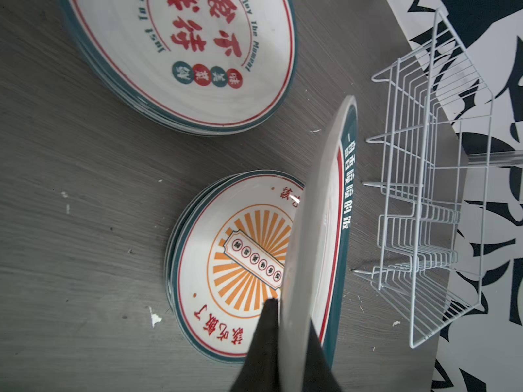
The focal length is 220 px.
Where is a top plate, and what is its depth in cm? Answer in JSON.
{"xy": [199, 59], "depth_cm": 20.1}
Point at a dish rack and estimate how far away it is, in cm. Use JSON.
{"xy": [443, 79], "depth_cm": 58.5}
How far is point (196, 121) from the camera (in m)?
0.187
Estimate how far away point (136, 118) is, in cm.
20.1
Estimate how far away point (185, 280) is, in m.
0.182
